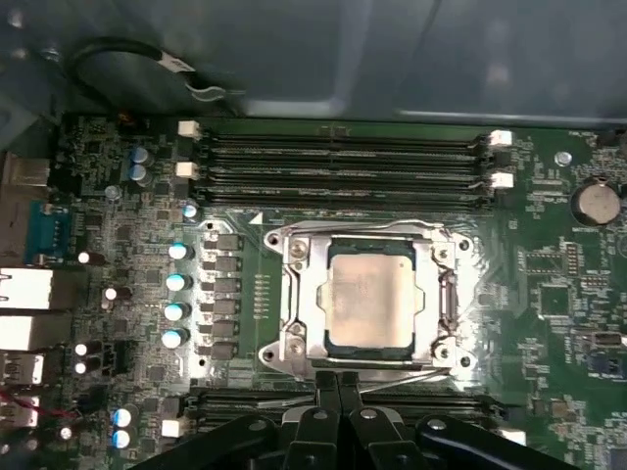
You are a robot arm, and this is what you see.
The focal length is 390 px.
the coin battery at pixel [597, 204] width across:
1 inch.
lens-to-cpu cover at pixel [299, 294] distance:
7 inches.
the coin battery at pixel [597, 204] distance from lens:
7 inches.
